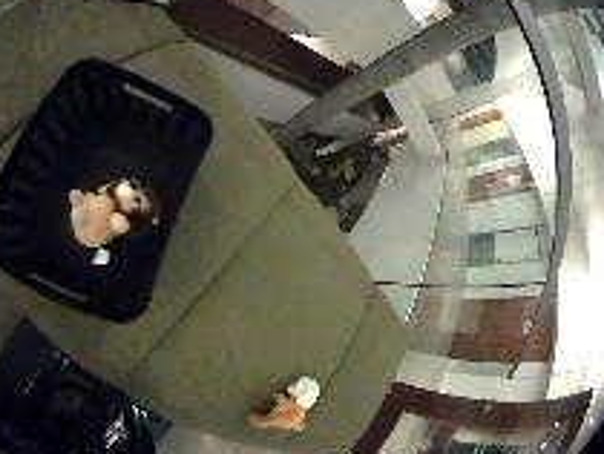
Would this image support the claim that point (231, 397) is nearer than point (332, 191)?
Yes

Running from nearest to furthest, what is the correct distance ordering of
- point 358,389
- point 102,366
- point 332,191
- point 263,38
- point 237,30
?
point 102,366 < point 358,389 < point 237,30 < point 263,38 < point 332,191

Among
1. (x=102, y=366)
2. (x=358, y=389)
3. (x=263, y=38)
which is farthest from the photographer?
(x=263, y=38)

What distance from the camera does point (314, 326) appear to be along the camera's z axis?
65.2cm

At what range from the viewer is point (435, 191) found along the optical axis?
376.3 cm

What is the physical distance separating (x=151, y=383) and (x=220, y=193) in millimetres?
477

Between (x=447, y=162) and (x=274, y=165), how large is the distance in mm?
5147

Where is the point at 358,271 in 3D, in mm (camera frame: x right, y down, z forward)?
(214, 170, 814)

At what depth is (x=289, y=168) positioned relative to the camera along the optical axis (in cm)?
63.7

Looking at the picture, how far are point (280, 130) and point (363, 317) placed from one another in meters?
5.034

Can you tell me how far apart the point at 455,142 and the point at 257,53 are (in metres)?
5.201

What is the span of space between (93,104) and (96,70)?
102mm

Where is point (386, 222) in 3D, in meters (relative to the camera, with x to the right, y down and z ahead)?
(1.585, -0.062, 3.944)

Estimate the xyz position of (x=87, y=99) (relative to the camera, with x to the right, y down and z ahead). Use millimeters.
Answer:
(-424, -251, 250)

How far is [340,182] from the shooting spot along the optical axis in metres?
5.737

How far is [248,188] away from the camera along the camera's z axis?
0.541 m

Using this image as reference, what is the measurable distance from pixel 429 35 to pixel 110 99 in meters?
4.747

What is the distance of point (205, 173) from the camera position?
46.5 centimetres

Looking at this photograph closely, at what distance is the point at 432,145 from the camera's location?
4565 millimetres

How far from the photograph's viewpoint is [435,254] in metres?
2.784

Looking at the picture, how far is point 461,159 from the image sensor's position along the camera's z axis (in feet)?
13.408

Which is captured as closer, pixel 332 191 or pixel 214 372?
pixel 214 372
